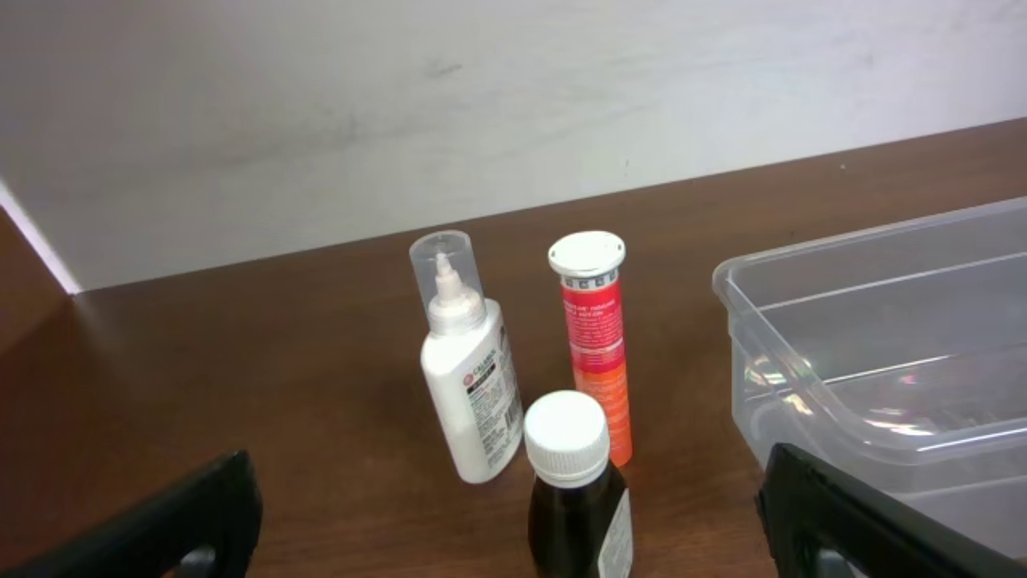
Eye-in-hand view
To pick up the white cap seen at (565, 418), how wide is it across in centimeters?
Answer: Probably around 2.9 centimetres.
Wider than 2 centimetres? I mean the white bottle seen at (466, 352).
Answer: Yes.
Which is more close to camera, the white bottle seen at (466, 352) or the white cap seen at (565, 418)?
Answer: The white cap is closest.
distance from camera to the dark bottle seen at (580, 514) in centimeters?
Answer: It's about 18.3 centimetres away.
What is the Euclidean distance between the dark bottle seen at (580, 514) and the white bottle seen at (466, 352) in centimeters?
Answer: Estimated: 9.8 centimetres.
